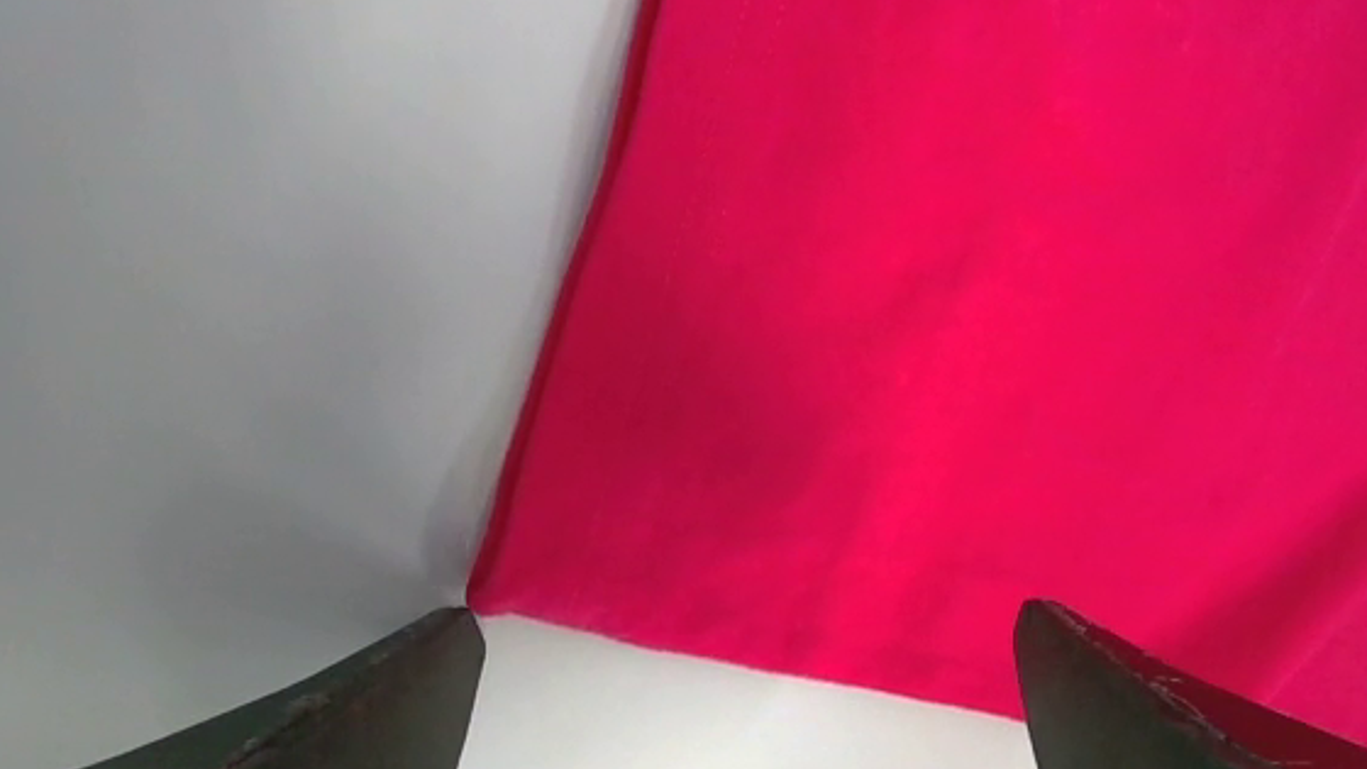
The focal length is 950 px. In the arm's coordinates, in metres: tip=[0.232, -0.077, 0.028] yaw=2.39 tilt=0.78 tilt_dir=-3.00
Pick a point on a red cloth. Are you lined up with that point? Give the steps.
Red cloth: at (1067, 262)
Spot straight below the gripper: (672, 580)
Error right in the picture ≈ 0.096 m
Error up in the picture ≈ 0.051 m
Picture right, in the arm's axes = (cos(yaw), sin(yaw)) = (cos(2.39), sin(2.39)) = (-0.731, 0.683)
Picture up, in the arm's axes = (-sin(yaw), cos(yaw)) = (-0.683, -0.731)
Move = error right × picture right + error up × picture up = 0.096 × (-0.731, 0.683) + 0.051 × (-0.683, -0.731) = (-0.105, 0.028) m
Goal = tip + move = (0.232, -0.077) + (-0.105, 0.028) = (0.127, -0.049) m
Length of the move = √((-0.105)² + 0.028²) = 0.109 m
Lined up (within 0.02 m)? 0.109 ≥ 0.02, so no
